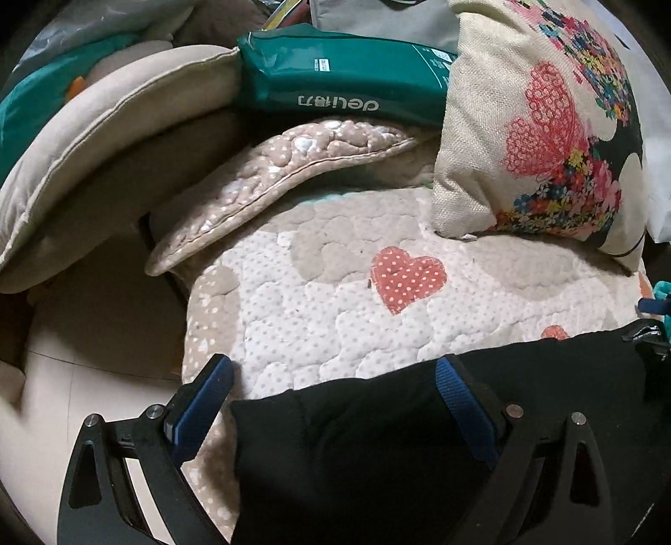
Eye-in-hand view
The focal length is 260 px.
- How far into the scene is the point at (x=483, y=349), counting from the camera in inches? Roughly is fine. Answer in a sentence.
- The camera is separated from the point at (x=483, y=349) by 5 inches.
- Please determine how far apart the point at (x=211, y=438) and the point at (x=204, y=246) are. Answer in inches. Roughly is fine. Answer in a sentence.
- A string stretched from the point at (x=211, y=438) to the point at (x=204, y=246) would measure 4 inches.
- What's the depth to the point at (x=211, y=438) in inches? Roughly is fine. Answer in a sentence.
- Relative to the camera, the point at (x=211, y=438) sits at a depth of 4 inches.
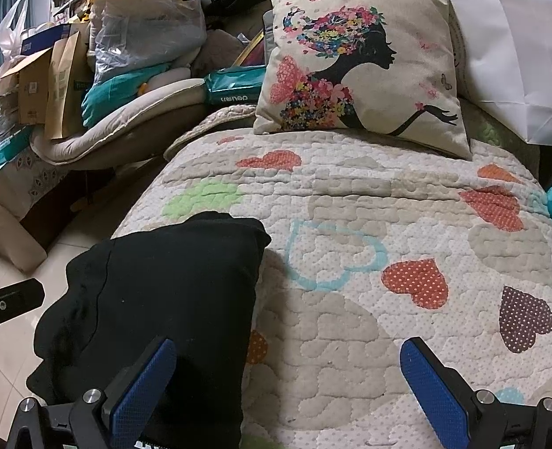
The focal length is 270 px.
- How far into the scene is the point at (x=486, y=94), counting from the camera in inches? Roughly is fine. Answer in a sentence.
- The camera is separated from the point at (x=486, y=94) by 15 inches.
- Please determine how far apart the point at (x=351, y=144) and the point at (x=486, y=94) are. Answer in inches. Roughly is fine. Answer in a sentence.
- A string stretched from the point at (x=351, y=144) to the point at (x=486, y=94) would measure 13 inches.
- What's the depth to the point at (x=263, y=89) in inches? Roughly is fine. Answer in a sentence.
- Relative to the camera, the point at (x=263, y=89) sits at a depth of 18 inches.
